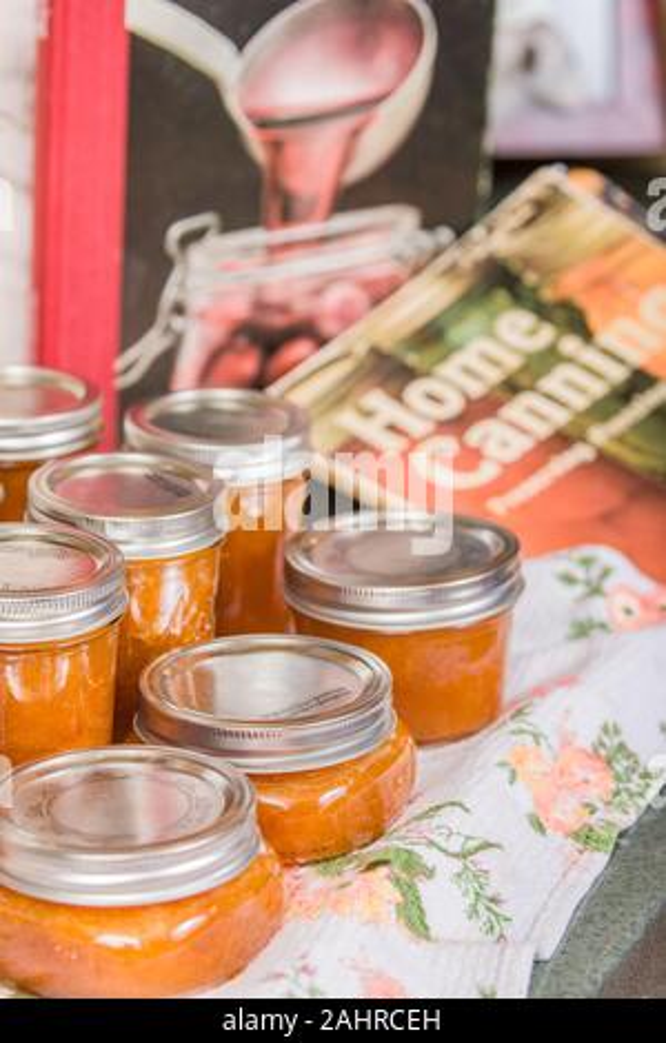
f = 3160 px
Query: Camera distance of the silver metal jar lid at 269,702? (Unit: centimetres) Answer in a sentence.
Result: The distance between the lens and the silver metal jar lid at 269,702 is 110.2 centimetres.
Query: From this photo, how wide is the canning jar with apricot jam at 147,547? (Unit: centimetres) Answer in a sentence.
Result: The real width of the canning jar with apricot jam at 147,547 is roughly 7.4 centimetres.
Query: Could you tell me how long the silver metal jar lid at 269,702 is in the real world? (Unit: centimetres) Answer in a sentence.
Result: From one end to the other, the silver metal jar lid at 269,702 is roughly 8.7 centimetres.
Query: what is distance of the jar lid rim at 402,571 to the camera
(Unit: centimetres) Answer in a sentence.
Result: Relative to the camera, the jar lid rim at 402,571 sits at a depth of 120.5 centimetres.
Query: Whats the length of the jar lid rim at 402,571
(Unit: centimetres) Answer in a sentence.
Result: A ruler laid along the jar lid rim at 402,571 would read about 9.0 centimetres.
